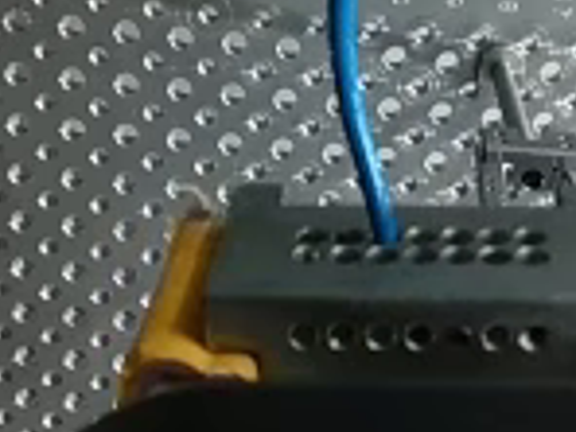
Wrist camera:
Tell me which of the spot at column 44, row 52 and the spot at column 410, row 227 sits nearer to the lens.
The spot at column 410, row 227 is closer to the camera.
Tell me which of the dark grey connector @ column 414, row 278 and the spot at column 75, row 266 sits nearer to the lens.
The dark grey connector @ column 414, row 278 is closer to the camera.
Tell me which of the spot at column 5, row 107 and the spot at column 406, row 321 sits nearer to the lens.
The spot at column 406, row 321 is closer to the camera.
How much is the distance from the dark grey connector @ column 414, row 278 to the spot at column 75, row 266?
376 millimeters or so.
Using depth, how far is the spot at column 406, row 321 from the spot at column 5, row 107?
roughly 363 millimeters
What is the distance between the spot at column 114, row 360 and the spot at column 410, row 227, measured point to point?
Roughly 383 millimeters.
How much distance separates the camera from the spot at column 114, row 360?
494 millimeters from the camera.
